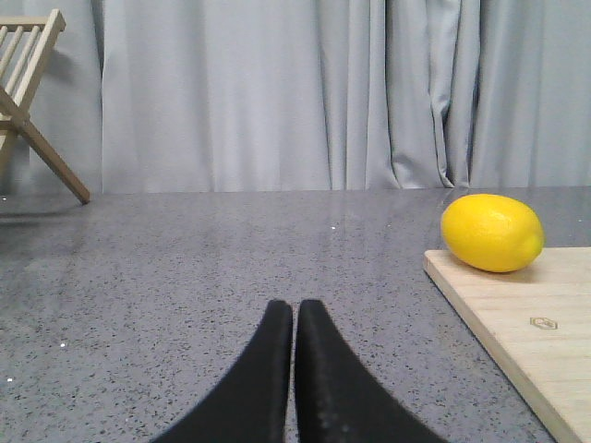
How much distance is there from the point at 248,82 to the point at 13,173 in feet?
1.335

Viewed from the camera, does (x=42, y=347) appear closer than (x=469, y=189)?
Yes

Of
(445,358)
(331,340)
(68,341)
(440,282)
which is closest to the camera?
(331,340)

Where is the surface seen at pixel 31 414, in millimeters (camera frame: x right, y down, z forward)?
(-148, 119, 257)

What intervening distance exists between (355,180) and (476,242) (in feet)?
1.336

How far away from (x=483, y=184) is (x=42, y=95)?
0.721 metres

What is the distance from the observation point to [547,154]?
0.799 m

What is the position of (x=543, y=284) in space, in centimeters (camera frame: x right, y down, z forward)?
(19.7, 6.5, 36.6)

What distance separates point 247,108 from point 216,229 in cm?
25.3

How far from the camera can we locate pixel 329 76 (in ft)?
2.445

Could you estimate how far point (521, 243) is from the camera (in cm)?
35.6

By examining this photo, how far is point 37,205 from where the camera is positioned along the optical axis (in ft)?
2.251

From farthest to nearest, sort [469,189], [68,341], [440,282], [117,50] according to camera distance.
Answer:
1. [469,189]
2. [117,50]
3. [440,282]
4. [68,341]

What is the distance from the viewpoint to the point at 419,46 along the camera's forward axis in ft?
2.278

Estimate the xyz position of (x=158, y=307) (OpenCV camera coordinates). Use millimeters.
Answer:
(-113, 86, 375)

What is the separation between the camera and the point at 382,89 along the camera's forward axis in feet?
2.380

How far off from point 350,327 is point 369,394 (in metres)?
0.279

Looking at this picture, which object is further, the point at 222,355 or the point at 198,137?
the point at 198,137

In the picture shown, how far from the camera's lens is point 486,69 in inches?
28.55

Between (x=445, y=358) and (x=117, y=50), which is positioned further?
(x=117, y=50)

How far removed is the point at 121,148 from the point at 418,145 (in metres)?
0.481

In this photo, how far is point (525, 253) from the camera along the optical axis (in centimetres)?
35.7

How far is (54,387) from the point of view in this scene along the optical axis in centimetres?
28.0
